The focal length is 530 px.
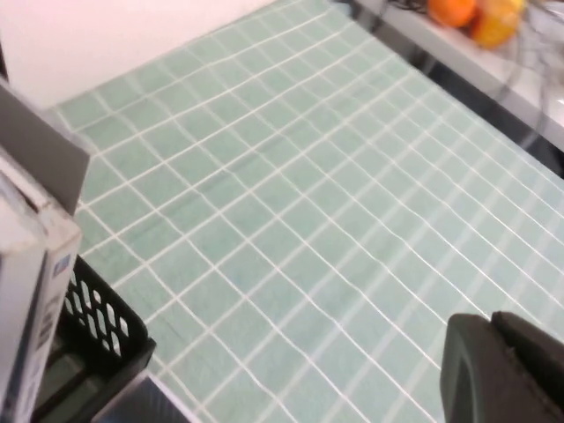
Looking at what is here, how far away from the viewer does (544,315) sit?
0.659 m

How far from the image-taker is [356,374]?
517 mm

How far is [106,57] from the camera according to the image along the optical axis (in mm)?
618

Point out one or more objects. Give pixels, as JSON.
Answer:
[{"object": "grey book", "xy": [44, 150]}]

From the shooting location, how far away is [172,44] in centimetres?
70.8

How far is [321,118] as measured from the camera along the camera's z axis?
2.436 feet

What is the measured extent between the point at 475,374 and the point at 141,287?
1.428ft

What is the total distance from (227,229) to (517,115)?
0.644 metres

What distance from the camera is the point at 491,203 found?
30.00 inches

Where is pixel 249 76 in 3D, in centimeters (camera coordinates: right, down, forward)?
(-4.7, -19.5, 74.6)

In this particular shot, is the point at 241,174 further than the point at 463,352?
Yes

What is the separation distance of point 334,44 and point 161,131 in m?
0.381

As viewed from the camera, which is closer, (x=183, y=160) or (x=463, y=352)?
(x=463, y=352)

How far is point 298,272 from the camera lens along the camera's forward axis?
564 millimetres

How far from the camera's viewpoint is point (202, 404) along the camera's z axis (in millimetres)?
447

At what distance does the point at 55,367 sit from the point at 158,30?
422 mm

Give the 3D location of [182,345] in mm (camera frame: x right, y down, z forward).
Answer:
(-88, 114, 471)

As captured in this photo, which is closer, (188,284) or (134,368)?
(134,368)
